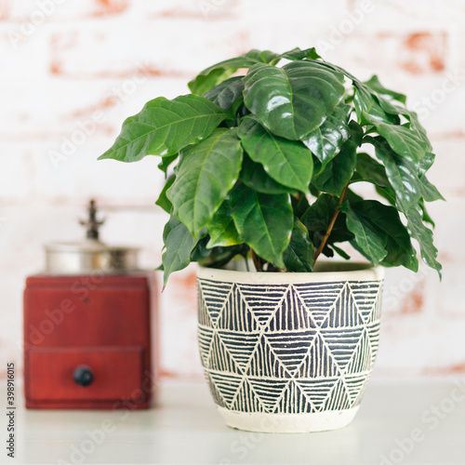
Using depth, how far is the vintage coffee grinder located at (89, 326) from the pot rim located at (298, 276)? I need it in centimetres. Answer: Approx. 21.0cm
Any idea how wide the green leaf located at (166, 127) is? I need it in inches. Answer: Approx. 1.6in
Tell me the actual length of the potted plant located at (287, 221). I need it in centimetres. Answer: Approx. 27.3cm
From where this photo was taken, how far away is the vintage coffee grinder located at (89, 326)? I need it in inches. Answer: Approx. 31.4in
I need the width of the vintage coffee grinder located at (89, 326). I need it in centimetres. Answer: Approx. 10.5cm
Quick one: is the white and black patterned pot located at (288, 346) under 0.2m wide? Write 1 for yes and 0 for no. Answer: 1
